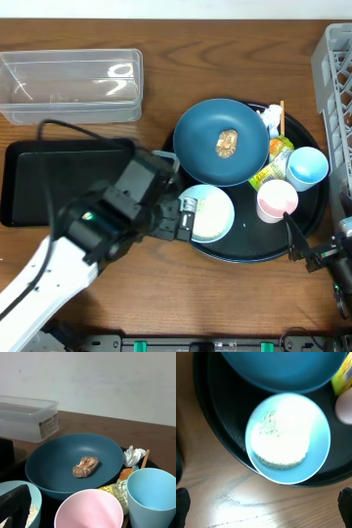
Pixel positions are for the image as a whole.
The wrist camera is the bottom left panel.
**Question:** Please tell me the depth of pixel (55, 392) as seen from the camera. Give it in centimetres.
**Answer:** 73.5

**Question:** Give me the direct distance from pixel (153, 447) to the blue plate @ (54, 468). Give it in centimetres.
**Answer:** 27.7

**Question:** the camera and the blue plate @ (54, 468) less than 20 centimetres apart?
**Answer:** No.

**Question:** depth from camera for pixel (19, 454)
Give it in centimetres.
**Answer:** 46.3

